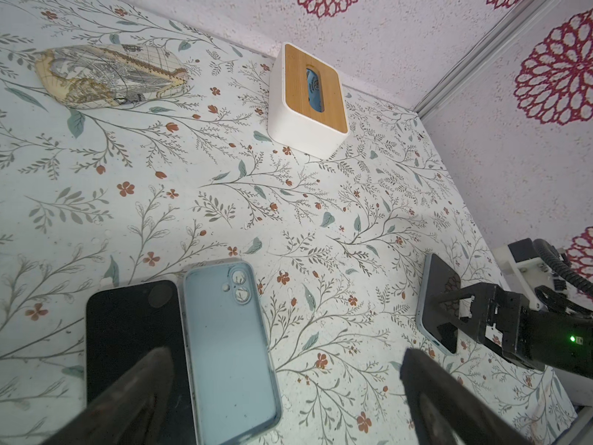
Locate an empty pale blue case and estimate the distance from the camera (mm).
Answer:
(229,346), 241 mm

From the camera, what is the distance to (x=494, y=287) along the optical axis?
0.312 metres

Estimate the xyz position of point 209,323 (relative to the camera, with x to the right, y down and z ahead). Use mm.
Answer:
(-85, 92, 242)

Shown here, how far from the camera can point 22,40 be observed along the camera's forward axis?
10.77 inches

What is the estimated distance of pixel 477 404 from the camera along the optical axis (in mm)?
65

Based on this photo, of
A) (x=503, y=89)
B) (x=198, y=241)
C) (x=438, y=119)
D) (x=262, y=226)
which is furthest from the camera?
(x=438, y=119)

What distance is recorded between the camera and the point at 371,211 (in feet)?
1.453

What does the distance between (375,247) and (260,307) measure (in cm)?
22.1

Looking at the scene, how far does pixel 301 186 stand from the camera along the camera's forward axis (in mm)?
386

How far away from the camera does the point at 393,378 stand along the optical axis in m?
0.317

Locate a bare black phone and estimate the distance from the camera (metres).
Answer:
[133,335], 0.205 metres

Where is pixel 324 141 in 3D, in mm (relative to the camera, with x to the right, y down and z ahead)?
(43, -123, 406)

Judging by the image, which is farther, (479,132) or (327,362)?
(479,132)

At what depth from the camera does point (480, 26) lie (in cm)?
62.2

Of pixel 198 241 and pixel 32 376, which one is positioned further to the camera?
pixel 198 241

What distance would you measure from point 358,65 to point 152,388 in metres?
0.722

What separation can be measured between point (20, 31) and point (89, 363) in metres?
0.367

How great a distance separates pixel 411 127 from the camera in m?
0.688

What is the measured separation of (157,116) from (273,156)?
0.533 feet
